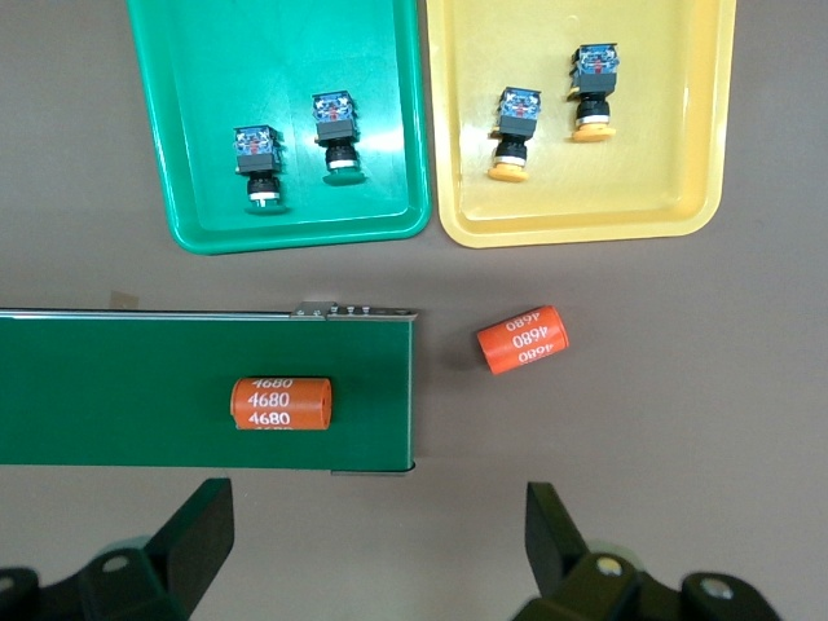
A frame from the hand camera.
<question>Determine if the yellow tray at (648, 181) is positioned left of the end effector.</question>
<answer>nope</answer>
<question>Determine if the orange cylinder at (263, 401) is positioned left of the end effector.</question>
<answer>yep</answer>
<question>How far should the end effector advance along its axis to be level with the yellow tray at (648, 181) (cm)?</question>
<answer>34.1 cm</answer>
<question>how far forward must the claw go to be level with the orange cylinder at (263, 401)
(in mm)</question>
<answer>273 mm</answer>
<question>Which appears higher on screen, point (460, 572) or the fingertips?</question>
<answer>the fingertips</answer>
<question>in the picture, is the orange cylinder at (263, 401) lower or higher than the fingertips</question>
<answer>higher</answer>
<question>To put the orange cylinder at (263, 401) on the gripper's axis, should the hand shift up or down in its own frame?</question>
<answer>down</answer>
